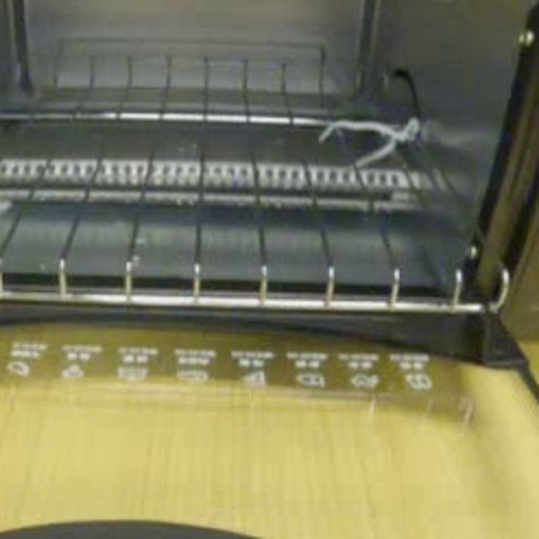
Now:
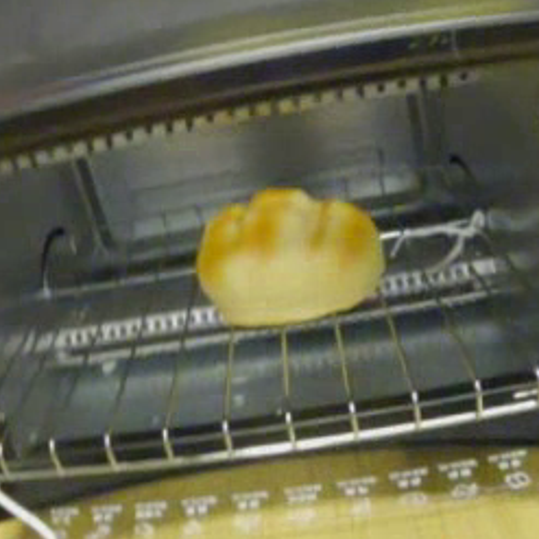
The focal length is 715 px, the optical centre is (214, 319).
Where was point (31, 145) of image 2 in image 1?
out of view
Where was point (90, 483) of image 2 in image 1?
out of view
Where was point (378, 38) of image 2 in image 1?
out of view
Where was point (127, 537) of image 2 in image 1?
out of view
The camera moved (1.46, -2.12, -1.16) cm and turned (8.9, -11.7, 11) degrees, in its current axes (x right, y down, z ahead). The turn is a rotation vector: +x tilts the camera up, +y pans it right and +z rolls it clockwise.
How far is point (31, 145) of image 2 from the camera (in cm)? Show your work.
Same point in image 1: out of view, so can't triangulate
Depth by eye ≈ 21.5 cm
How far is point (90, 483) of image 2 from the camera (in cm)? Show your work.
Same point in image 1: out of view, so can't triangulate
Depth by eye ≈ 31.6 cm
